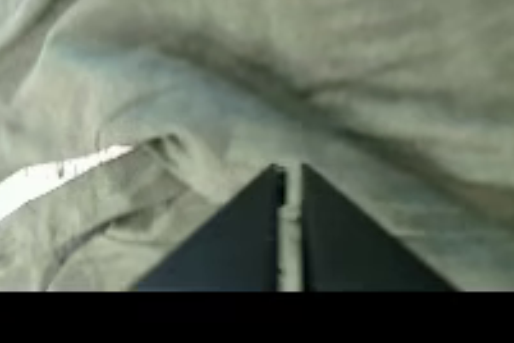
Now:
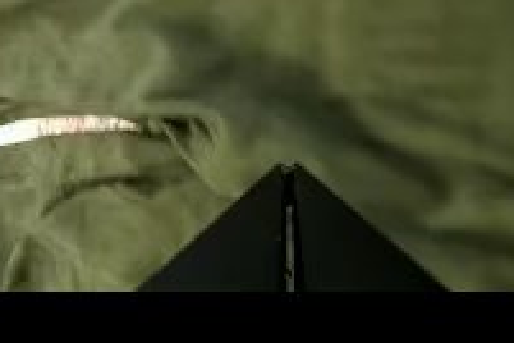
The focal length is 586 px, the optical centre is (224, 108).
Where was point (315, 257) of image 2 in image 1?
on the gripper
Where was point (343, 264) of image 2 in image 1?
on the gripper
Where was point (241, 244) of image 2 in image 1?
on the gripper
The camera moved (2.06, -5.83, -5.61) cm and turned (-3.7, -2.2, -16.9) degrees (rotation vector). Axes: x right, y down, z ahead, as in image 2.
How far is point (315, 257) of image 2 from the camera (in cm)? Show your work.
Same point in image 1: it moves with the camera, so can't triangulate
Depth by eye ≈ 12.6 cm
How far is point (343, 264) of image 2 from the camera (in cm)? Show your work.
Same point in image 1: it moves with the camera, so can't triangulate
Depth by eye ≈ 10.5 cm
